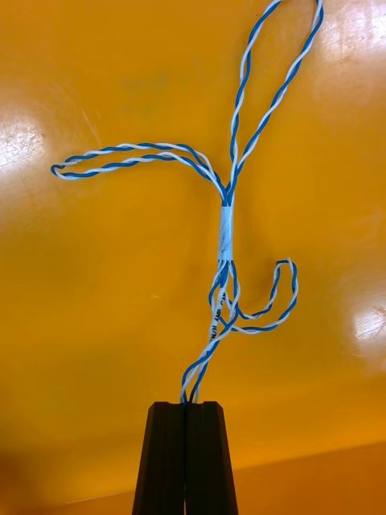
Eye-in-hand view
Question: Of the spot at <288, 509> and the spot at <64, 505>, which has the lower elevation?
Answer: The spot at <64, 505>

